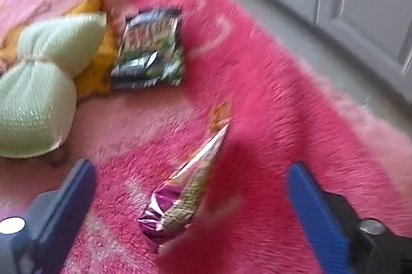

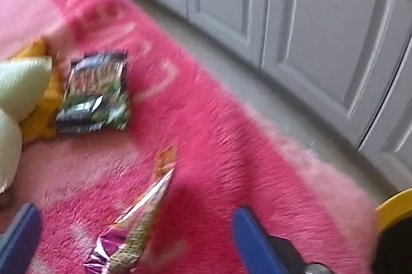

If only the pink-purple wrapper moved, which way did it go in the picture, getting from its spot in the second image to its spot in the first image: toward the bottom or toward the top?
toward the top

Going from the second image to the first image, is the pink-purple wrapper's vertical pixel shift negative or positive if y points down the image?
negative

